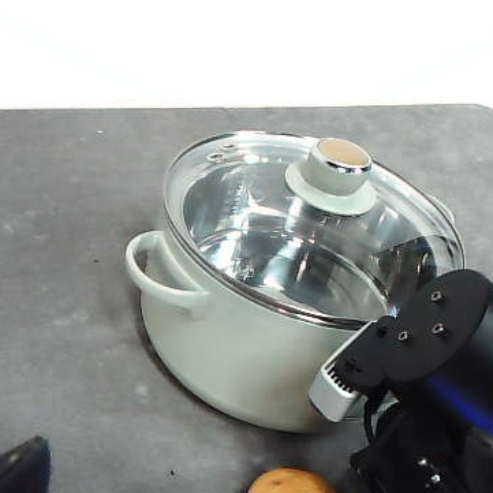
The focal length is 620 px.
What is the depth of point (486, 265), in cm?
74.4
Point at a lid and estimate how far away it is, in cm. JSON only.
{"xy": [322, 191], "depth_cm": 43.8}
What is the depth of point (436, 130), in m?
0.999
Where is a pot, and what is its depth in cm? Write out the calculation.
Pixel: (320, 221)
Endpoints: (178, 377), (367, 155)
Apparent size = sqrt((367 - 178)^2 + (377 - 155)^2) = 292 px
Actual size ≈ 21.2 cm
Distance from the camera = focal length * actual size / apparent size = 620 * 21.2 / 292 = 45.0 cm
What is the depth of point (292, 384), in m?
0.422
